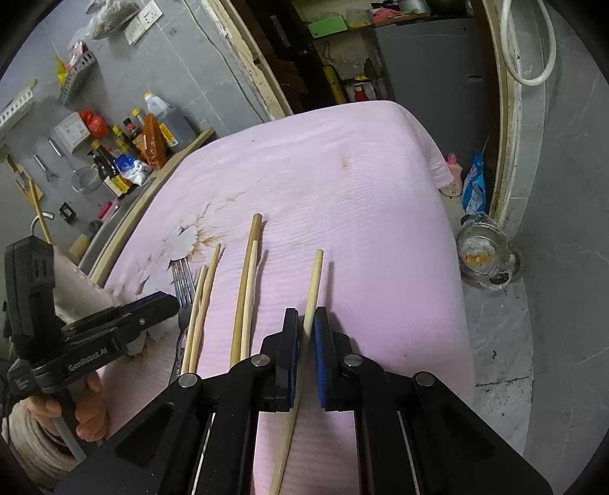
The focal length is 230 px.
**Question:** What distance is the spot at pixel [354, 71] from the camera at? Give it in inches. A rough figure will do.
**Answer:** approximately 51 inches

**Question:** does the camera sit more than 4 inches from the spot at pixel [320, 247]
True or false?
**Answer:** true

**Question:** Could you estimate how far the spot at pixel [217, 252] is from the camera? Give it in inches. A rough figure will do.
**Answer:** approximately 8 inches

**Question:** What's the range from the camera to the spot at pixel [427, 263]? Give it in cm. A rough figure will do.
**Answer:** approximately 12 centimetres

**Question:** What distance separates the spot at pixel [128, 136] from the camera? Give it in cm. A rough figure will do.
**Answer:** approximately 67 centimetres

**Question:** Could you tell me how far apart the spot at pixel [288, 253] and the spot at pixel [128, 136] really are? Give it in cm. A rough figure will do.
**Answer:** approximately 99 centimetres

